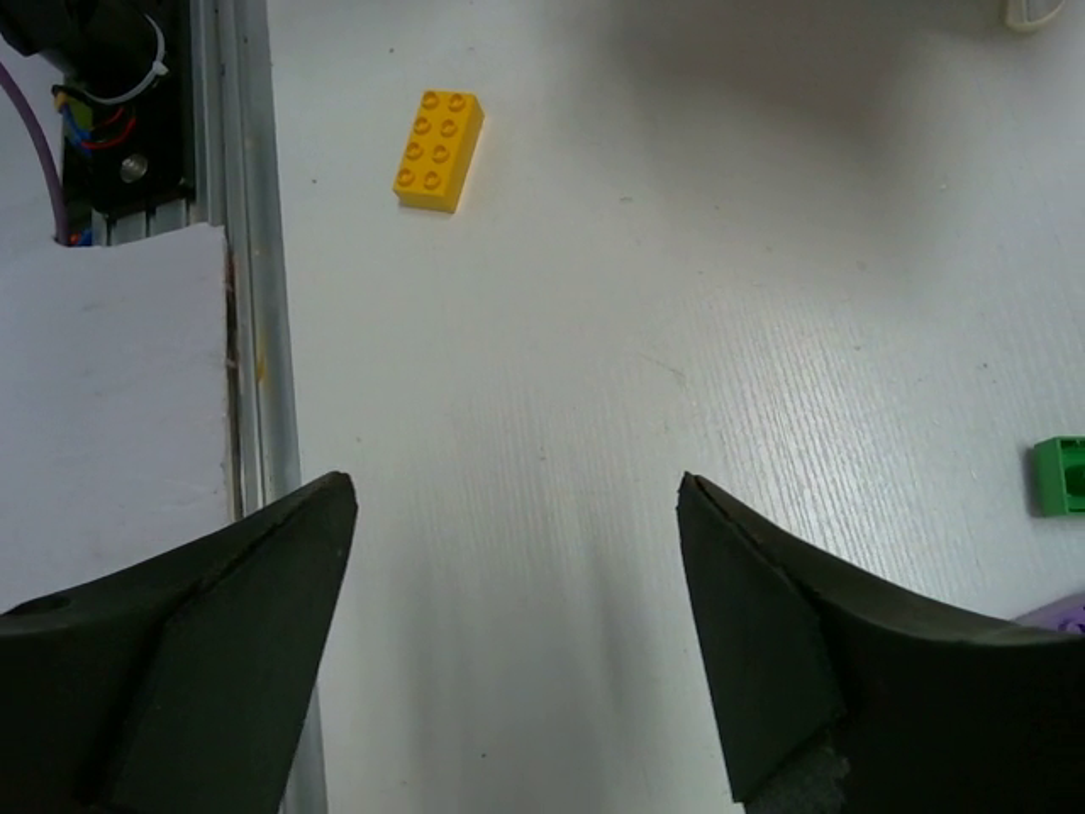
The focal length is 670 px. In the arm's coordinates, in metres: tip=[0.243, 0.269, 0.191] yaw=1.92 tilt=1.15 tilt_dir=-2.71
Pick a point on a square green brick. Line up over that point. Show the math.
Square green brick: at (1048, 462)
Going straight down, the gripper lands at: (603, 543)
Offset right in the picture ≈ 0.187 m
Offset up in the picture ≈ 0.030 m
Picture right, in the arm's axes = (cos(yaw), sin(yaw)) = (cos(1.92), sin(1.92)) = (-0.342, 0.940)
Picture up, in the arm's axes = (-sin(yaw), cos(yaw)) = (-0.940, -0.342)
Move = offset right × picture right + offset up × picture up = 0.187 × (-0.342, 0.940) + 0.030 × (-0.940, -0.342) = (-0.092, 0.166) m
New position = tip + move = (0.243, 0.269) + (-0.092, 0.166) = (0.151, 0.435) m
Length of the move = √((-0.092)² + 0.166²) = 0.190 m
Lined up to begin with (within 0.02 m)? 0.190 ≥ 0.02, so no
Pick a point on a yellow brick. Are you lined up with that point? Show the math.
Yellow brick: at (446, 126)
Going straight down, the gripper lands at: (603, 543)
Offset right in the picture ≈ -0.080 m
Offset up in the picture ≈ 0.226 m
Picture right, in the arm's axes = (cos(yaw), sin(yaw)) = (cos(1.92), sin(1.92)) = (-0.342, 0.940)
Picture up, in the arm's axes = (-sin(yaw), cos(yaw)) = (-0.940, -0.342)
Move = offset right × picture right + offset up × picture up = -0.080 × (-0.342, 0.940) + 0.226 × (-0.940, -0.342) = (-0.185, -0.152) m
New position = tip + move = (0.243, 0.269) + (-0.185, -0.152) = (0.058, 0.117) m
Length of the move = √((-0.185)² + (-0.152)²) = 0.239 m
Lined up (within 0.02 m)? 0.239 ≥ 0.02, so no
